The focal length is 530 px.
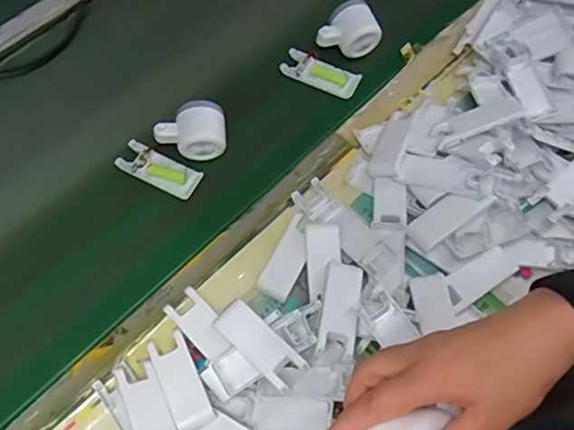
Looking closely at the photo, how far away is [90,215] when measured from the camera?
78.2 cm

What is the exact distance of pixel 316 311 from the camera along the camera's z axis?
1.835 feet

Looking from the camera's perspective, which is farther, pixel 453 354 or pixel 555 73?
pixel 555 73

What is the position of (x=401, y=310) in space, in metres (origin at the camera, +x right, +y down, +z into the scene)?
(0.117, 0.098, 0.544)

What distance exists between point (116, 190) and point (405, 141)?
42.2 cm

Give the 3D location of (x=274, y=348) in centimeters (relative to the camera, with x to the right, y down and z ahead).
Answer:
(-1.2, 13.3, 53.0)

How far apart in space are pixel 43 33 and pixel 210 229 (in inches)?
14.08

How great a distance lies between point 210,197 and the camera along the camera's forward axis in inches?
31.08

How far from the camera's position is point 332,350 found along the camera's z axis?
0.566 meters

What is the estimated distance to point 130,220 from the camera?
0.794 metres

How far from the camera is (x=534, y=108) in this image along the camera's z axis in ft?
2.133

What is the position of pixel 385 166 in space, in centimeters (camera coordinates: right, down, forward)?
(11.6, -5.7, 63.1)

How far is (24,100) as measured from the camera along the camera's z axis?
0.739m

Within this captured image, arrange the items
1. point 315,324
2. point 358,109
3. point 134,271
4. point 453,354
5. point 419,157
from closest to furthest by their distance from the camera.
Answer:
point 453,354, point 315,324, point 419,157, point 358,109, point 134,271

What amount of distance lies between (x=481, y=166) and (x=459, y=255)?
106mm

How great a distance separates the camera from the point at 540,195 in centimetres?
62.2

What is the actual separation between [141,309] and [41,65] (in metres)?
0.392

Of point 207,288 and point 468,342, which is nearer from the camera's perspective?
point 468,342

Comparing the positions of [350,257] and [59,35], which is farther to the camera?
[59,35]

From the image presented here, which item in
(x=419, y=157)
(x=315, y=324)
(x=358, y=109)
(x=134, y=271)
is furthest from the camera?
(x=134, y=271)

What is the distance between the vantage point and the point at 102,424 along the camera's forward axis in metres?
0.531

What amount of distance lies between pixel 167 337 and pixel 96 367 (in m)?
0.080

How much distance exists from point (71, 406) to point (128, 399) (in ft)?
0.228
